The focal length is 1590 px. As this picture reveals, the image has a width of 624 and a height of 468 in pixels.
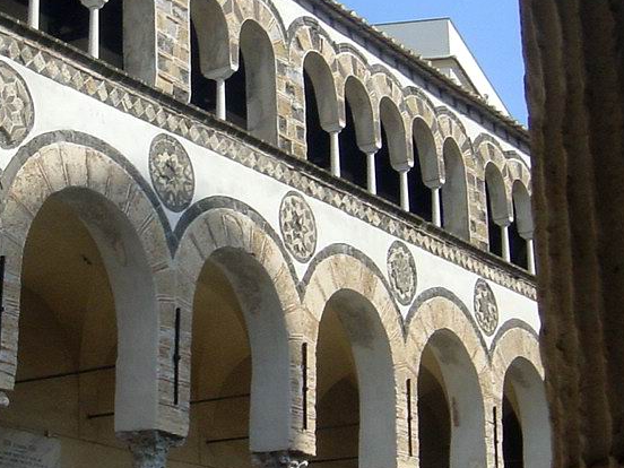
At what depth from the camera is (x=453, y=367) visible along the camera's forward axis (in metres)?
16.0

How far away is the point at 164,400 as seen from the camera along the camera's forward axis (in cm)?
1130

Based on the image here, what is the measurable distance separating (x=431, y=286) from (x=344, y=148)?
9.03 feet

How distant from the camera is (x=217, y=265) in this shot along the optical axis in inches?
517

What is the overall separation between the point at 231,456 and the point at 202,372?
1097 millimetres

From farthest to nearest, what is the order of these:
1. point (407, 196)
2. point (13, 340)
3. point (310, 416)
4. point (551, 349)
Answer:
point (407, 196) → point (310, 416) → point (13, 340) → point (551, 349)

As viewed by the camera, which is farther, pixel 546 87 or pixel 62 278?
pixel 62 278

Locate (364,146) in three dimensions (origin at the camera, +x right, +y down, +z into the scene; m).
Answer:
(0.50, -0.84, 15.35)

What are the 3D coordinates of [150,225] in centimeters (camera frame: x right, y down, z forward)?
(-118, -6, 1166)

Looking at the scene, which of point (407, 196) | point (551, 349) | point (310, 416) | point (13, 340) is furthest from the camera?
point (407, 196)

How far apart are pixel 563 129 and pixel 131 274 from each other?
850cm

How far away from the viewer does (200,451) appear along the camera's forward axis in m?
16.7

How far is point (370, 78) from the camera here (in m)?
15.6

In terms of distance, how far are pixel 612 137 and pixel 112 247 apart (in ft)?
28.4

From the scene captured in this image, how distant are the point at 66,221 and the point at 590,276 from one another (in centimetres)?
1061

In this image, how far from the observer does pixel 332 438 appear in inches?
759

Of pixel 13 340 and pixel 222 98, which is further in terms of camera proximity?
pixel 222 98

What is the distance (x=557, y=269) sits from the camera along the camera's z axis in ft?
10.7

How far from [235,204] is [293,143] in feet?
4.39

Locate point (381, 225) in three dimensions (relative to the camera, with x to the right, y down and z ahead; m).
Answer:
(0.64, -0.08, 14.96)

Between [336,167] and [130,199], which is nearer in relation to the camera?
[130,199]

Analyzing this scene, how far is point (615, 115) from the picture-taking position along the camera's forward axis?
3223mm

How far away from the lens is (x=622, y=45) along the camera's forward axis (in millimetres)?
3260
